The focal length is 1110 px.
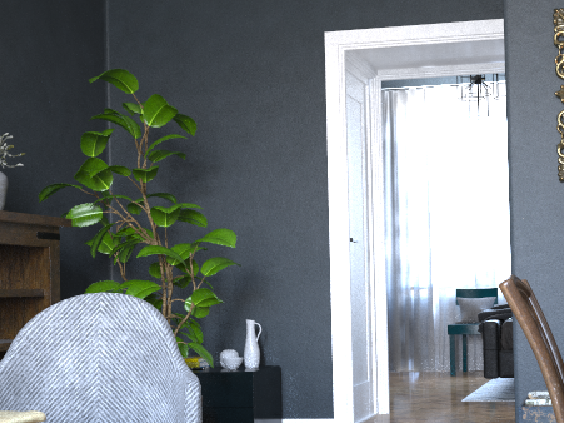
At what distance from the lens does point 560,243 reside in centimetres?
482

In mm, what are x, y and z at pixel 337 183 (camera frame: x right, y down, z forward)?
(313, -159, 6291)

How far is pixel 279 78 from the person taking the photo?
647 centimetres

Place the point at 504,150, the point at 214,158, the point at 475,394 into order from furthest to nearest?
the point at 504,150 → the point at 475,394 → the point at 214,158

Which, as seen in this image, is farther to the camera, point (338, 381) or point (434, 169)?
point (434, 169)

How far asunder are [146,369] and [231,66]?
3.58 m

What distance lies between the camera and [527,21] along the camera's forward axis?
493cm

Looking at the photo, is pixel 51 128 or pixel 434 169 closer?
pixel 51 128

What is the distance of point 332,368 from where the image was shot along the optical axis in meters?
6.27

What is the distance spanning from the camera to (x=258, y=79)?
652 centimetres

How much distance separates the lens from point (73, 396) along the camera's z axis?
10.7 feet

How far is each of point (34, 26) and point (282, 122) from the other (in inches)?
56.3

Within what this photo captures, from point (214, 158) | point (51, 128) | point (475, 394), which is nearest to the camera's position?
point (51, 128)

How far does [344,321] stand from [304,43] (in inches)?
63.5

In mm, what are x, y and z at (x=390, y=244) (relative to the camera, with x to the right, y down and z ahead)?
(1069, 325, 10849)

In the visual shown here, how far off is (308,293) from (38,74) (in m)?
1.88

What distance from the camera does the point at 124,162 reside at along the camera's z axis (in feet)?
22.1

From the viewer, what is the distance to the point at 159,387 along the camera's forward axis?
3.19 metres

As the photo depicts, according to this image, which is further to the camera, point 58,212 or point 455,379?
point 455,379

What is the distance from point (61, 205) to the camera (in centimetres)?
622

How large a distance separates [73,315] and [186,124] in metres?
2.49

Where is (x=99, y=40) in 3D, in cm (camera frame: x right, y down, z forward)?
(-107, -100, 674)

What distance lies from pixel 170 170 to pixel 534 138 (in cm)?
250
